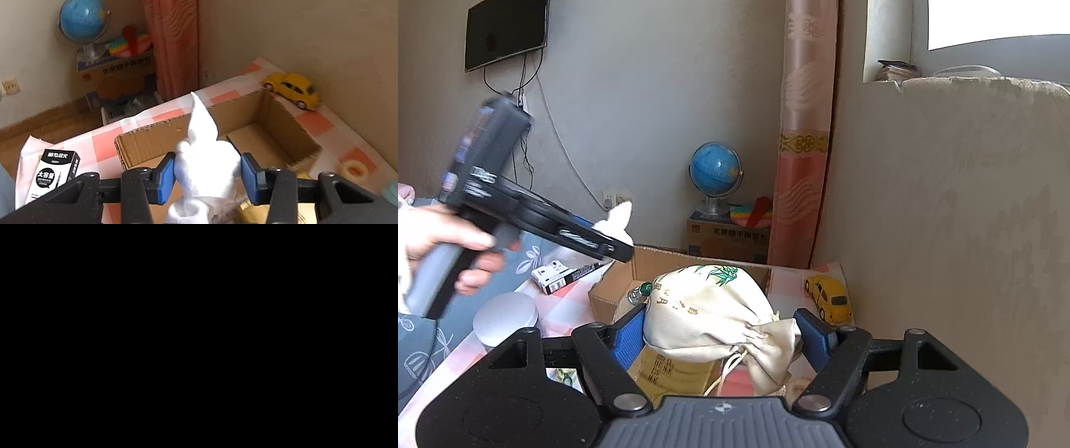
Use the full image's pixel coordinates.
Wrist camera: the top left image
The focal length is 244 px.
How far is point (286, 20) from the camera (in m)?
0.46
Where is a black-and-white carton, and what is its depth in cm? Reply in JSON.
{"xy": [54, 173], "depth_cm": 29.6}
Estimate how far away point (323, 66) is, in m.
0.42
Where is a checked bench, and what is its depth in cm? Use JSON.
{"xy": [314, 124], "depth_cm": 39.7}
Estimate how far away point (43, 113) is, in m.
1.08
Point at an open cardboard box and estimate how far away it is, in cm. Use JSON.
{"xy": [281, 122], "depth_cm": 34.2}
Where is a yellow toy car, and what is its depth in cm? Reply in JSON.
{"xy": [292, 90], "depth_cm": 42.9}
